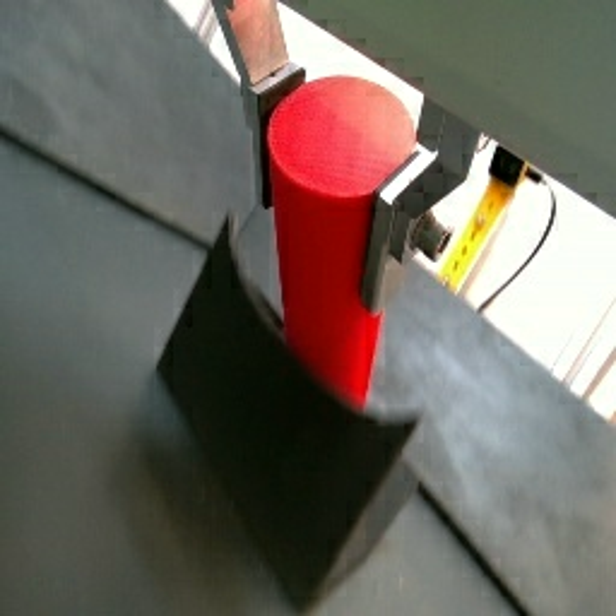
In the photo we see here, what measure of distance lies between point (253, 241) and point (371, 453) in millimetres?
398

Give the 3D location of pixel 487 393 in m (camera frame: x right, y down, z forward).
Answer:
(0.196, 0.065, 0.393)

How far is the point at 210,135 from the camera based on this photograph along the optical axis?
0.48 metres

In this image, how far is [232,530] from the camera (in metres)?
0.15

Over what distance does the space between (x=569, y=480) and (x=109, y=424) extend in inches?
15.30

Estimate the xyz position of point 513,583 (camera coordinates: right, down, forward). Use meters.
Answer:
(0.171, 0.164, 0.299)

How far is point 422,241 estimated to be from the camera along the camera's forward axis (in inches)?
4.21

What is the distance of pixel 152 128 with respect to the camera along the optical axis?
40.3cm

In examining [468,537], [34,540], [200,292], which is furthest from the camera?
[468,537]

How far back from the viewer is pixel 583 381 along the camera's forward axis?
1.532 ft

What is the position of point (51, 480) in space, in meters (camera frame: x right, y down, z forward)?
(-0.078, 0.040, 0.116)

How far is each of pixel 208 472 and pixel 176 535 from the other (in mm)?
37

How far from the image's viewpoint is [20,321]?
0.520 ft

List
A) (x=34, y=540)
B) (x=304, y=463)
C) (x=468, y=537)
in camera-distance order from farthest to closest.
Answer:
(x=468, y=537), (x=304, y=463), (x=34, y=540)

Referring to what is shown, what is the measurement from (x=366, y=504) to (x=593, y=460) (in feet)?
1.11

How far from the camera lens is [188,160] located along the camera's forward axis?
0.45m

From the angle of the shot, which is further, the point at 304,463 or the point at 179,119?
the point at 179,119

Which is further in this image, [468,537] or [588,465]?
[588,465]

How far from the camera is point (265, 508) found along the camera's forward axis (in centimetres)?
15.9

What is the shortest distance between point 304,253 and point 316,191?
1.8 centimetres

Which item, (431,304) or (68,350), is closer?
(68,350)

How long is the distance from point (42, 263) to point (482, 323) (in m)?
0.43

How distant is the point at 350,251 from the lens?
0.400 ft
